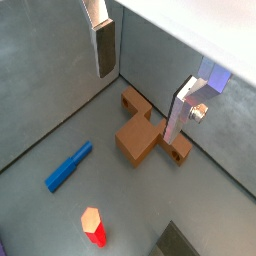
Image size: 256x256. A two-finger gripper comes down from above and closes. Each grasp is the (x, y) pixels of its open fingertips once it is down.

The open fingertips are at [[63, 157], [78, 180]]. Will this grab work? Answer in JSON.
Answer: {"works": true}

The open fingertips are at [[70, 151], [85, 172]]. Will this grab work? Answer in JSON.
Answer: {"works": true}

